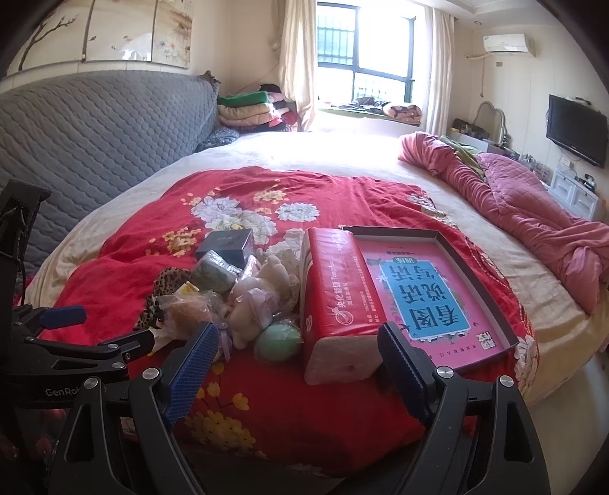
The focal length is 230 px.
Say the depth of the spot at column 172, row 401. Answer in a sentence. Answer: The spot at column 172, row 401 has a depth from the camera of 64 mm.
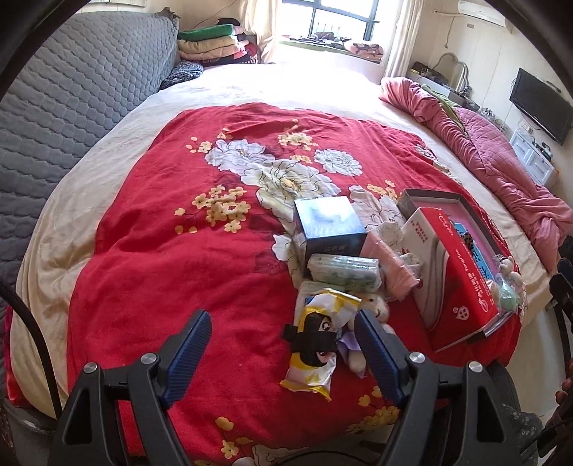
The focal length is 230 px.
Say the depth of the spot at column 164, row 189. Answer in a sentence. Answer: The spot at column 164, row 189 has a depth from the camera of 336 mm.
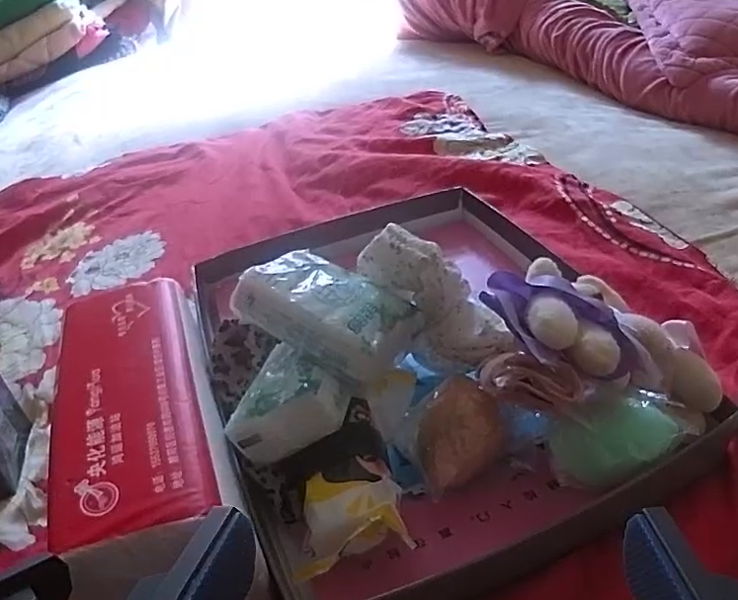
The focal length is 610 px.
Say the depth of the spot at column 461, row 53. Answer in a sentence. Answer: The spot at column 461, row 53 has a depth from the camera of 1058 mm.
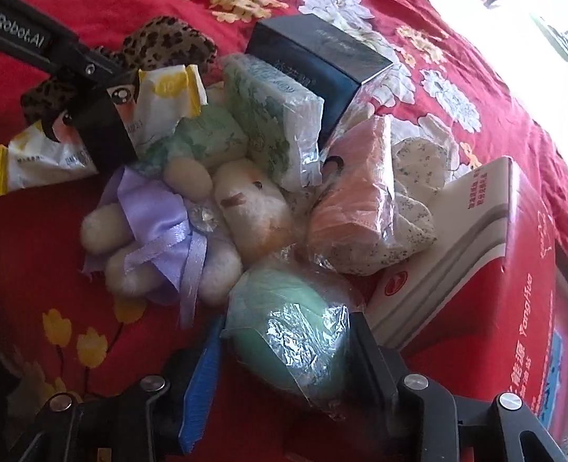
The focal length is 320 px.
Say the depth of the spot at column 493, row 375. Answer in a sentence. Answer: The spot at column 493, row 375 has a depth from the camera of 73 mm.
